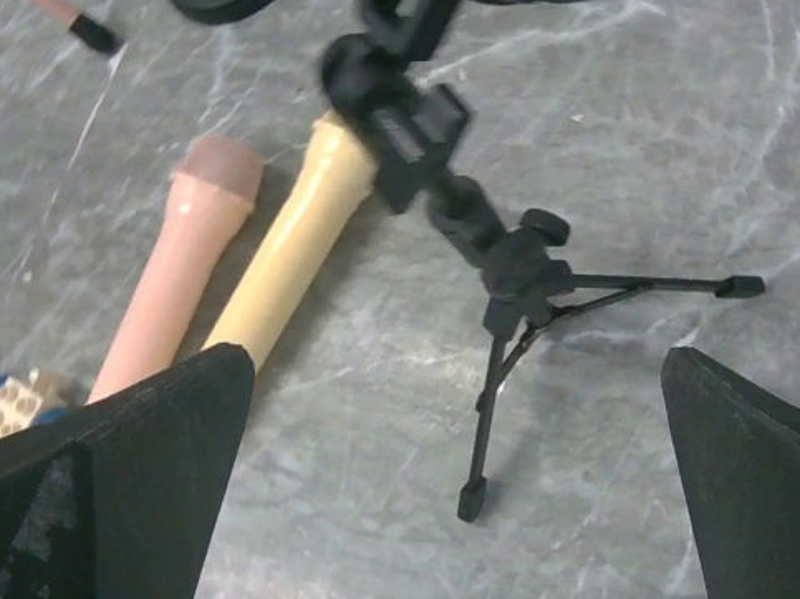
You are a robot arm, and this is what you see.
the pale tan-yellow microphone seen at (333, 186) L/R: left
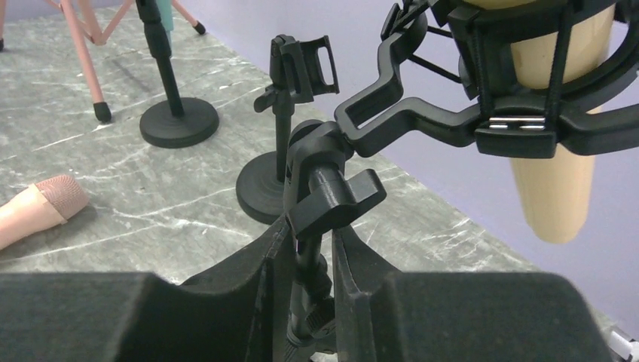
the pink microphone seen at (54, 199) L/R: left
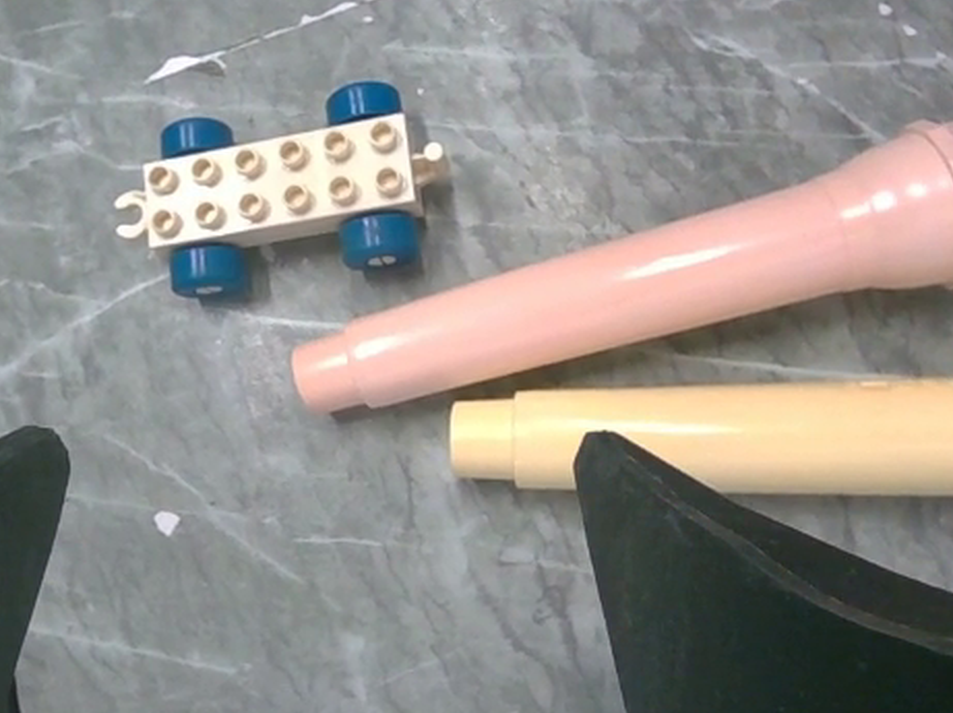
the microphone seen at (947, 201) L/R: right
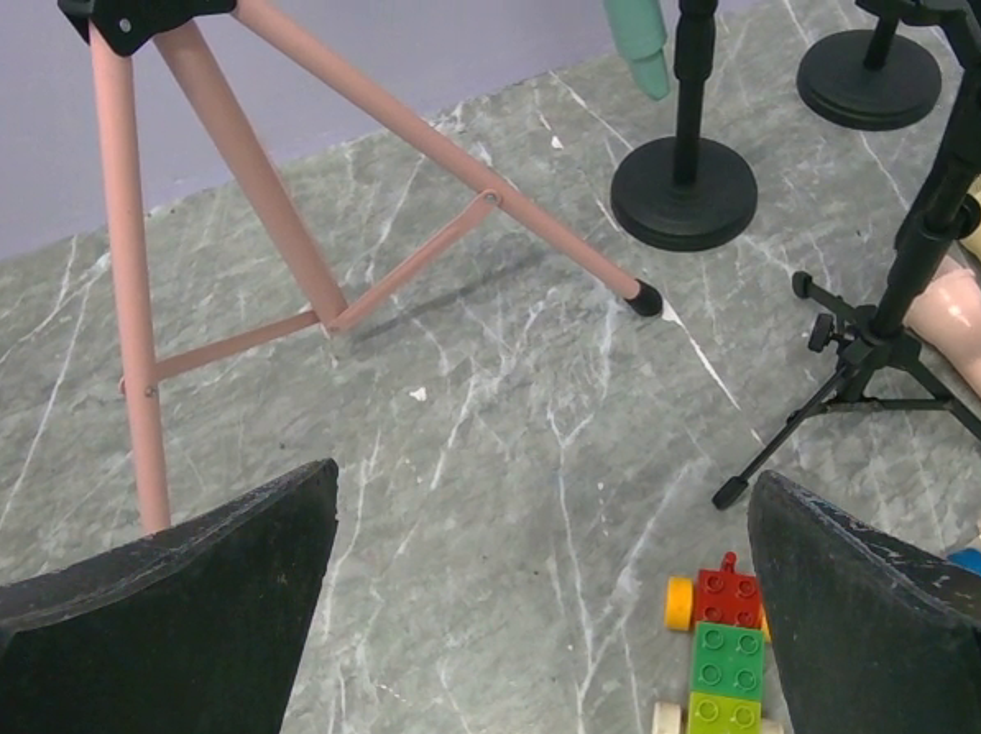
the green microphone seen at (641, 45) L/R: right
